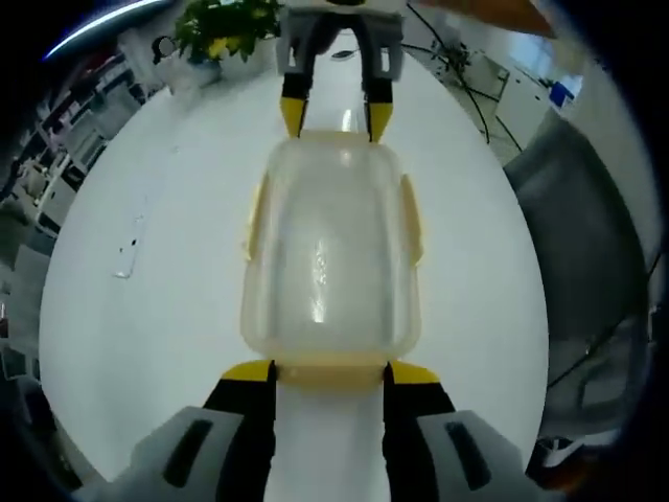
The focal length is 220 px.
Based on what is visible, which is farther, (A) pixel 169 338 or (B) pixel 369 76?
(A) pixel 169 338

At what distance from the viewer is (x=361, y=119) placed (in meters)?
0.32

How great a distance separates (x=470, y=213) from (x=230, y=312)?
0.990 feet

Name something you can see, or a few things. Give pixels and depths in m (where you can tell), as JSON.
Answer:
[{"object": "thin clear strip", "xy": [128, 248]}, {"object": "grey chair", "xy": [585, 241]}, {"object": "potted plant", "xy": [225, 26]}, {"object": "clear plastic container", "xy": [329, 261]}, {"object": "white table", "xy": [157, 314], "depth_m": 0.195}]

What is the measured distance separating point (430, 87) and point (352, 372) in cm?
63.1

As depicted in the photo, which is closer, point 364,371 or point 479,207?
point 364,371

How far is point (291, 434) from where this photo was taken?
15.2cm

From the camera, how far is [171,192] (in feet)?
0.88

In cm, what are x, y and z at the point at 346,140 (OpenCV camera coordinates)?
(1.4, -10.5, 17.4)

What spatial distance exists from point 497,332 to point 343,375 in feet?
0.60

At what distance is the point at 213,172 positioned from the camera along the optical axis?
0.28 meters

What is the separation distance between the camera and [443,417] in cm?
5.3

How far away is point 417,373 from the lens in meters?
0.09

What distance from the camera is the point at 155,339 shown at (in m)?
0.18

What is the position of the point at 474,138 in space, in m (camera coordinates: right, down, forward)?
(0.271, -0.228, 0.305)

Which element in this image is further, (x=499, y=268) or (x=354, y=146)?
(x=499, y=268)

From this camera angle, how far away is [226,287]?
208 mm

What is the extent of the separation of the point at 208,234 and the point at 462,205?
318 mm
